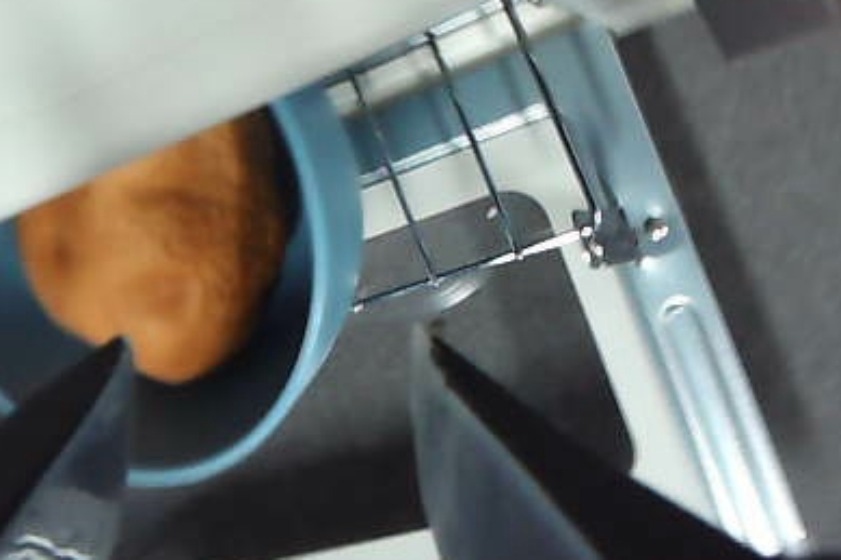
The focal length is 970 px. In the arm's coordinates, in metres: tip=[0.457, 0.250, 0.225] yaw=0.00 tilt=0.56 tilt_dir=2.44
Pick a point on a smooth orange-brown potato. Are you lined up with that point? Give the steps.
Smooth orange-brown potato: pixel (161, 247)
Where the gripper would land: (552, 243)
Offset right in the image ≈ -0.065 m
Offset up in the image ≈ 0.006 m
Image right, in the arm's axes = (cos(yaw), sin(yaw)) = (cos(0.00), sin(0.00)) = (1.000, 0.000)
Image up, in the arm's axes = (-sin(yaw), cos(yaw)) = (0.000, 1.000)
Move = offset right * image right + offset up * image up = -0.065 * (1.000, 0.000) + 0.006 * (0.000, 1.000) = (-0.065, 0.006) m
New position = tip + move = (0.457, 0.250) + (-0.065, 0.006) = (0.392, 0.256) m
Length of the move = sqrt((-0.065)^2 + 0.006^2) = 0.065 m
Lined up (within 0.02 m)? 0.065 >= 0.02, so no
